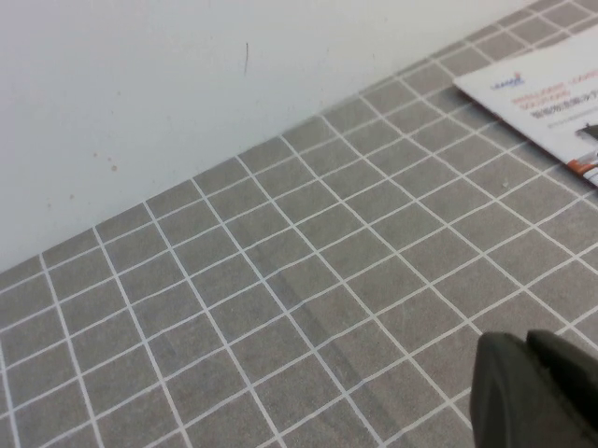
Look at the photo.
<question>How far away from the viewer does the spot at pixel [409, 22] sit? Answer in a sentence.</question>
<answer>In this image, the depth of the spot at pixel [409, 22] is roughly 56.7 cm.</answer>
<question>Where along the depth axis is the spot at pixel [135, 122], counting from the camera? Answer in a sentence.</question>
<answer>From the viewpoint of this photo, the spot at pixel [135, 122] is 46.1 cm away.</answer>
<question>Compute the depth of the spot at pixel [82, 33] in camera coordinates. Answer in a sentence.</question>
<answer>The scene depth at the spot at pixel [82, 33] is 39.7 cm.</answer>
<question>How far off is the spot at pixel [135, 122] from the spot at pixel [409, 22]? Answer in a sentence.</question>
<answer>The straight-line distance between the spot at pixel [409, 22] and the spot at pixel [135, 122] is 29.2 cm.</answer>
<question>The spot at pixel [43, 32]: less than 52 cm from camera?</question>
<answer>Yes</answer>
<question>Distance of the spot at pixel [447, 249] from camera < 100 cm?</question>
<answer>Yes</answer>
